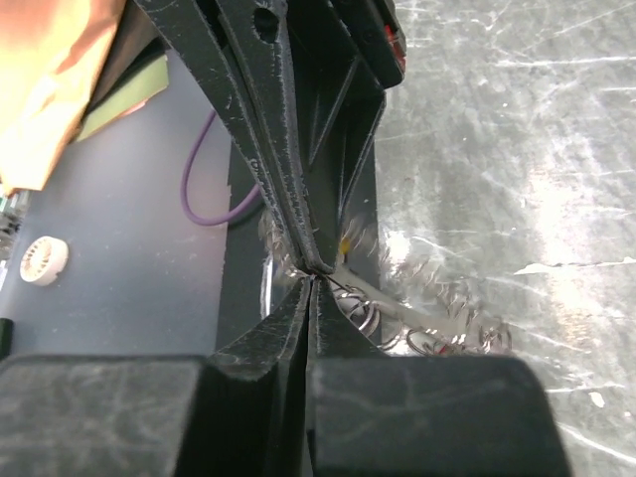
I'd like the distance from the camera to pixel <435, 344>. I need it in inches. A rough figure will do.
Its depth is about 11 inches.
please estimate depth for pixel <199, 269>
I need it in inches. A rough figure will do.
Close to 16 inches.
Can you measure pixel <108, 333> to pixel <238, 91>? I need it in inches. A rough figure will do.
15 inches
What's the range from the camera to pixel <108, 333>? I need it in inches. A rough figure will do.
I'd say 16 inches.
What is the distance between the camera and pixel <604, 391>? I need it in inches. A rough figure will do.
The depth is 9 inches.
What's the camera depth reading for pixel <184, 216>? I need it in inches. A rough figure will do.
17 inches, roughly.
